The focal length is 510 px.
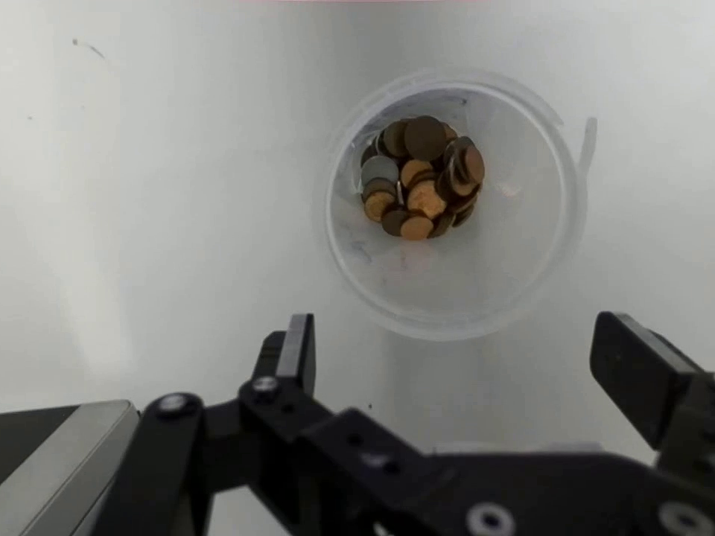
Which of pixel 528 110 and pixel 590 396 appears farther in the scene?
pixel 590 396

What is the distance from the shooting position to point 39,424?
338mm

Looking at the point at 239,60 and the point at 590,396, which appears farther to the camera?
the point at 590,396

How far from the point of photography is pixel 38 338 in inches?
14.12

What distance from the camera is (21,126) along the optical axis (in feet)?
1.04

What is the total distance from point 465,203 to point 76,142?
0.24 m

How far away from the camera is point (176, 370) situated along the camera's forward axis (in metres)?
0.36

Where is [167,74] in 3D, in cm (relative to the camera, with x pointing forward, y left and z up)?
(30.7, 11.5, 11.7)

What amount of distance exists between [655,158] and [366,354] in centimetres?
22.2

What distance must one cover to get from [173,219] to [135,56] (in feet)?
0.33

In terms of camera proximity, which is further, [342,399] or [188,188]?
[342,399]

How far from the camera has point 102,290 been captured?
34.7cm

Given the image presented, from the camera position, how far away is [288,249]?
1.104ft

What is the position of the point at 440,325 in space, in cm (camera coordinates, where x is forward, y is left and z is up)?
(34.9, -5.7, -3.9)

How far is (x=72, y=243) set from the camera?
33.9 centimetres

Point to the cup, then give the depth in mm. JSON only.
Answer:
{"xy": [503, 213], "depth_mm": 327}

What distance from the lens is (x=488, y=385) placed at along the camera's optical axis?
361 mm

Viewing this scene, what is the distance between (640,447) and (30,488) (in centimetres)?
39.0
